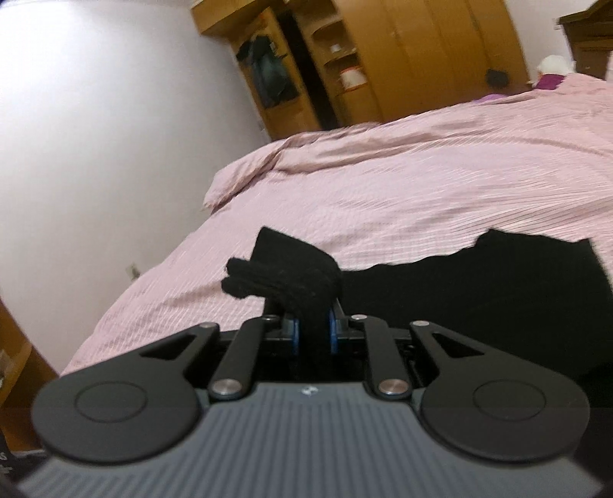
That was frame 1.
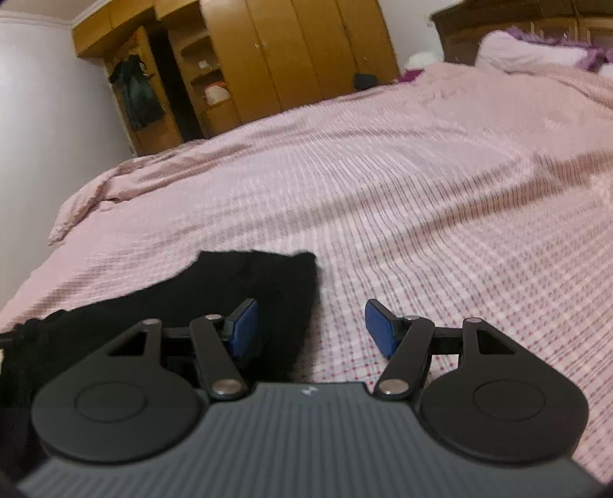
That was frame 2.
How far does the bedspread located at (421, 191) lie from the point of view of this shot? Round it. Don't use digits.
Twenty-seven centimetres.
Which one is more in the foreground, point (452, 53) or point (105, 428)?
Point (105, 428).
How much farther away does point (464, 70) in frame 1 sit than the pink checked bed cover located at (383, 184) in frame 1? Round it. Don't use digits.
One hundred forty centimetres.
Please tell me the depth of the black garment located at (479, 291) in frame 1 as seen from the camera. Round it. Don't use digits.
Twenty-seven centimetres.
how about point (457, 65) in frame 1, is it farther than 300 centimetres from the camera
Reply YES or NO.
NO.
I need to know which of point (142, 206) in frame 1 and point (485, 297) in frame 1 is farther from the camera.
Point (142, 206) in frame 1.
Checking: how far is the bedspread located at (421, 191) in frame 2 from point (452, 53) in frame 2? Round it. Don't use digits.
One hundred sixty-eight centimetres.
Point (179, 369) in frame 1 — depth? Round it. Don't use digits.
Six centimetres.
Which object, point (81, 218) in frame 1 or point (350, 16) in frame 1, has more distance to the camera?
Point (350, 16) in frame 1.
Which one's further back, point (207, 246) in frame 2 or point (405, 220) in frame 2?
Point (207, 246) in frame 2.
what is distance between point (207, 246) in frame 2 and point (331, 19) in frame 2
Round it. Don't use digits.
Two hundred seventy-eight centimetres.
